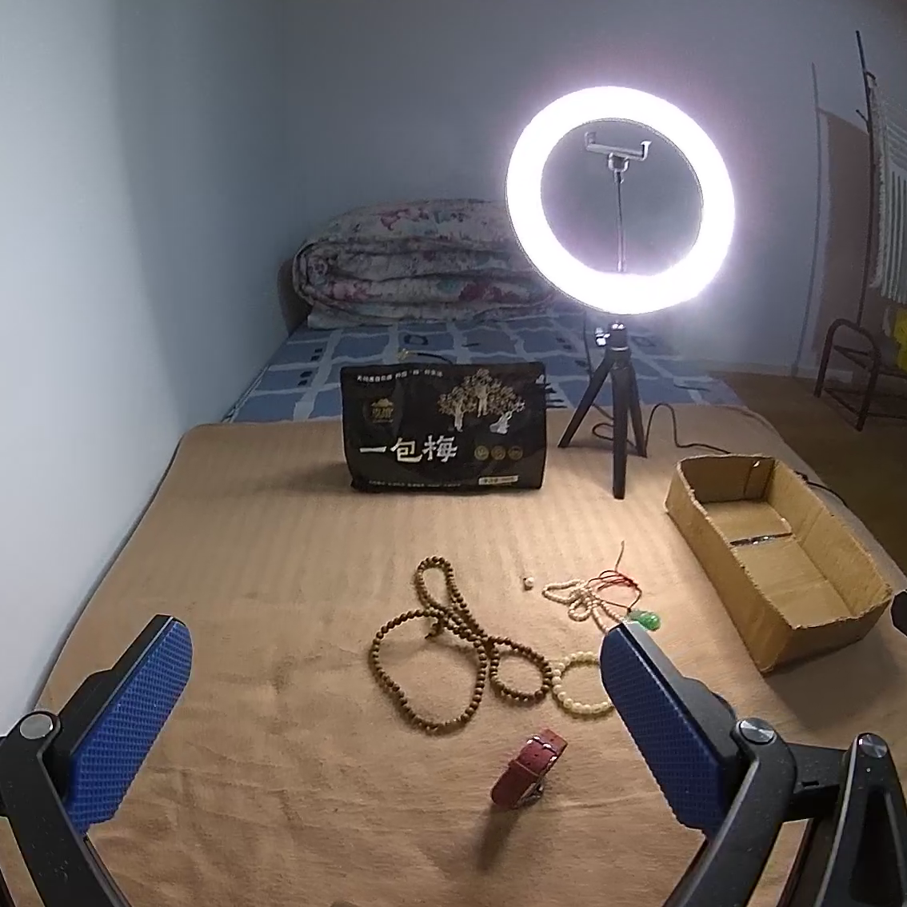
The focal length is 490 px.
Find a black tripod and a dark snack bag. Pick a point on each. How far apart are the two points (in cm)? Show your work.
Black tripod: at (632, 412), depth ≈ 59.0 cm
Dark snack bag: at (419, 426), depth ≈ 56.5 cm
Offset in the image plane ≈ 28.5 cm
Depth offset = 59.0 - 56.5 = 2.5 cm
Straight-line distance = √(offset in the image plane² + depth offset²) = √(28.5² + 2.5²) = 28.6 cm
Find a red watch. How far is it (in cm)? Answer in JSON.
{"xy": [517, 788], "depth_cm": 24.8}
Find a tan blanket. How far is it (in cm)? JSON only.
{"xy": [285, 791], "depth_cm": 29.1}
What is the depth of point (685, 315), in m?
1.676
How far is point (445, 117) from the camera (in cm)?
126.2
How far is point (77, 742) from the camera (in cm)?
6.2
